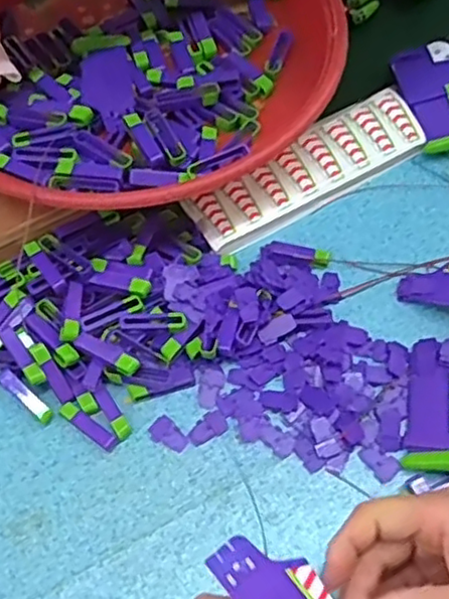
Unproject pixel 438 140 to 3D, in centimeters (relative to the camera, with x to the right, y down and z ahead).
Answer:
(17.0, -12.5, 53.3)

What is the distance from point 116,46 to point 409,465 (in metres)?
0.366

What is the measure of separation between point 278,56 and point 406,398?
0.269 metres

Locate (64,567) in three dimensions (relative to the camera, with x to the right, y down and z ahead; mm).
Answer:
(-99, 167, 400)

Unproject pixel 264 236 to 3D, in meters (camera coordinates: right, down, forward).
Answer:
(0.030, -0.047, 0.501)

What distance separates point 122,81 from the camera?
1.602ft

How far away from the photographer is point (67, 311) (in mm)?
455

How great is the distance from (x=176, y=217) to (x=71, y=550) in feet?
0.807

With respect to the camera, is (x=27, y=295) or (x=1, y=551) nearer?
(x=1, y=551)

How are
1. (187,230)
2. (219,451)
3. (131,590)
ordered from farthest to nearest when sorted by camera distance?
(187,230)
(219,451)
(131,590)

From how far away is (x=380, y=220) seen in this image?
518 mm

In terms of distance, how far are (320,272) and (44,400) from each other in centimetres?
21.9

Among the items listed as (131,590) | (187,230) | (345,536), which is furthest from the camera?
(187,230)

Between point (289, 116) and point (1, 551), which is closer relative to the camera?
point (1, 551)

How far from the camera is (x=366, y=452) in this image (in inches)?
16.98

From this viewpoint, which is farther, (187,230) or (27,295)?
(187,230)

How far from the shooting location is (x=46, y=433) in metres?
0.441

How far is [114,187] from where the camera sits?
43.9 cm

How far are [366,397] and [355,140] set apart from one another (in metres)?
0.209

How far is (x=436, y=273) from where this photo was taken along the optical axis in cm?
47.9

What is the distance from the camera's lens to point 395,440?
43.0cm

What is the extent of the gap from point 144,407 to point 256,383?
0.257 feet

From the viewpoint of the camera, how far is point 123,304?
0.453 m
